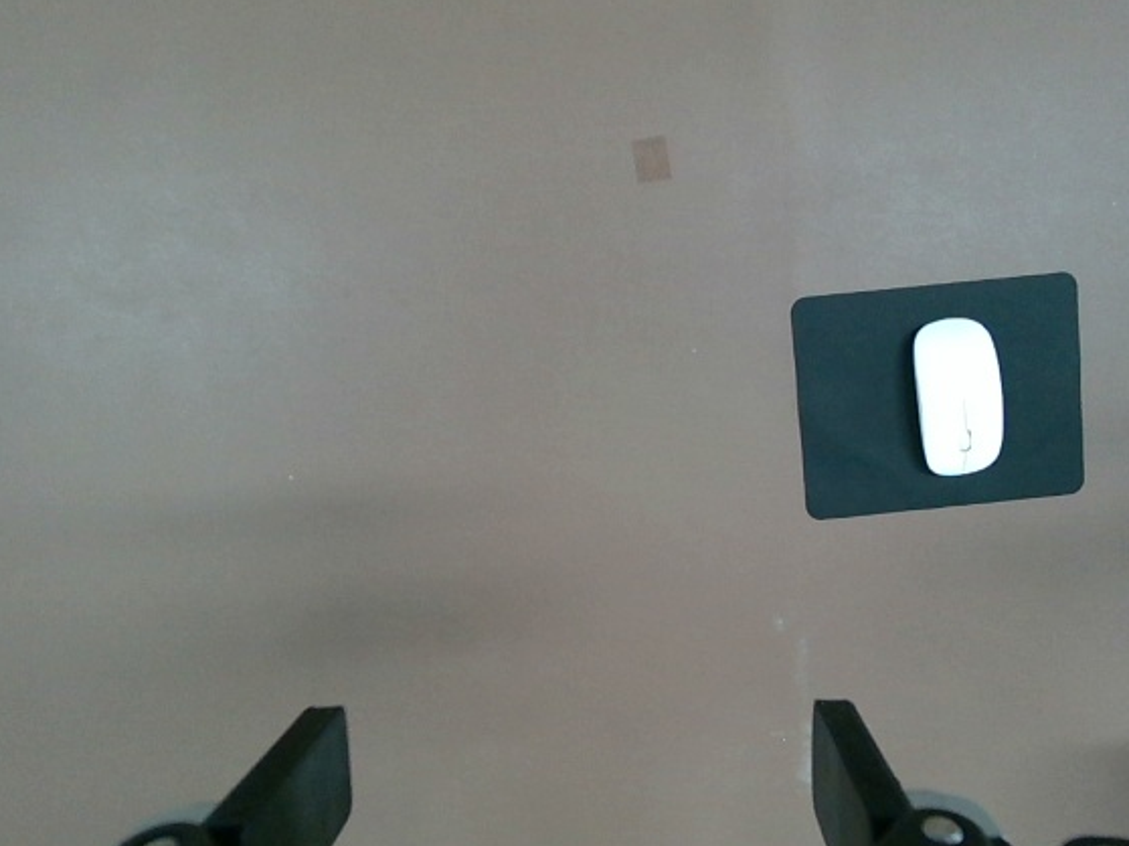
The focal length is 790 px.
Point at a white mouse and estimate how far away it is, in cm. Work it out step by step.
Location: (958, 367)
Edges: (951, 318), (968, 473)
Size in the image = sqrt((968 - 951)^2 + (473 - 318)^2) = 156 px
Actual size: about 11.1 cm
Distance = focal length * actual size / size in the image = 790 * 11.1 / 156 = 56.2 cm
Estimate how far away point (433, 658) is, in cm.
58.8
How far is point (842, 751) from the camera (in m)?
0.13
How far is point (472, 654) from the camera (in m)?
0.59
